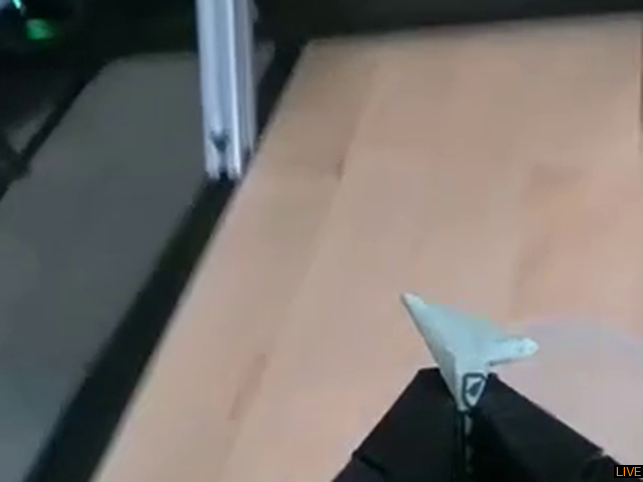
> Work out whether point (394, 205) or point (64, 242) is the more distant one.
point (64, 242)
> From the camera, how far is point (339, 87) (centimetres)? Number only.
37.3
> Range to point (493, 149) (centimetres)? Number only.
30.1
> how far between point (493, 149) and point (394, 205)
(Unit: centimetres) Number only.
5.3
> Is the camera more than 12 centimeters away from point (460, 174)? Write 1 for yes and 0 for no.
1
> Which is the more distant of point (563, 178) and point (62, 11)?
point (62, 11)
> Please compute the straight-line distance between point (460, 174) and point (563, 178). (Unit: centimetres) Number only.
4.6
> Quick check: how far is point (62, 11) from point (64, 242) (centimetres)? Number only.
100.8
